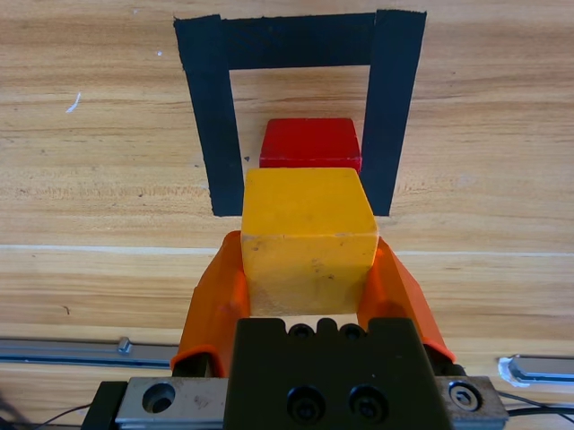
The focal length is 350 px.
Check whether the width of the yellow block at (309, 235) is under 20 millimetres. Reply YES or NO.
NO.

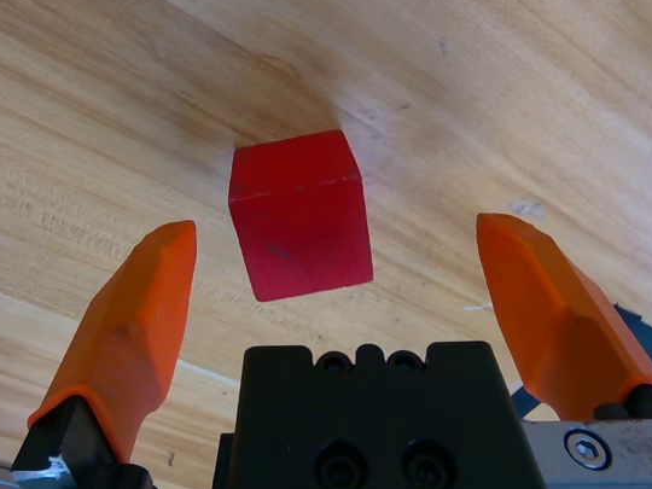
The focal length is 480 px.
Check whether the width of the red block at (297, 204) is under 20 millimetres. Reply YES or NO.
NO.

